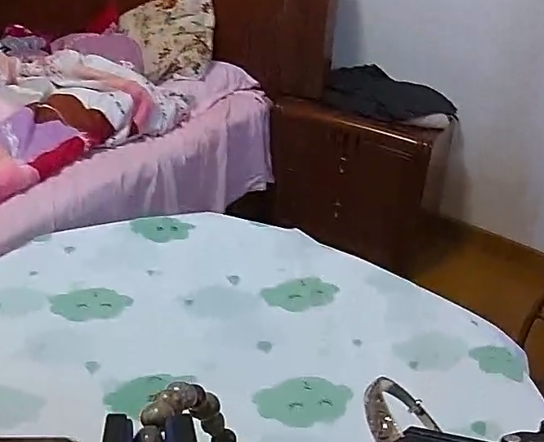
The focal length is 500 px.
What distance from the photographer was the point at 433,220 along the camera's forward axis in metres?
1.736

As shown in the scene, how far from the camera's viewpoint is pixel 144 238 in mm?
499

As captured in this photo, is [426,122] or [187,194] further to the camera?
[426,122]

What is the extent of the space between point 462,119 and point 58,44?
1.418m

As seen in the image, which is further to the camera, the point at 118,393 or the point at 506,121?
the point at 506,121

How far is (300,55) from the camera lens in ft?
5.312

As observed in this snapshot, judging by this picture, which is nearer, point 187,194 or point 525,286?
point 187,194

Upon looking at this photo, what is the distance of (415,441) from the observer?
0.564ft

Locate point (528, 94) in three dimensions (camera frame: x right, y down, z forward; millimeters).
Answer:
(903, -453, 1535)

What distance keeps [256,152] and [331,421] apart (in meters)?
1.295

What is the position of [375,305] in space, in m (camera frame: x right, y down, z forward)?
(0.094, 0.072, 0.441)

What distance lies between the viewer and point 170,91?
1470 mm

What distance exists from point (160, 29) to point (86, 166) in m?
0.774

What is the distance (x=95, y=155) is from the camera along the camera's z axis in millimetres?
1141

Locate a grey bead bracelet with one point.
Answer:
(204, 415)

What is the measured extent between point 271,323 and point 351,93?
132.1 cm

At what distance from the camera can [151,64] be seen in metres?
1.567

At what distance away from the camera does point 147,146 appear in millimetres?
1228
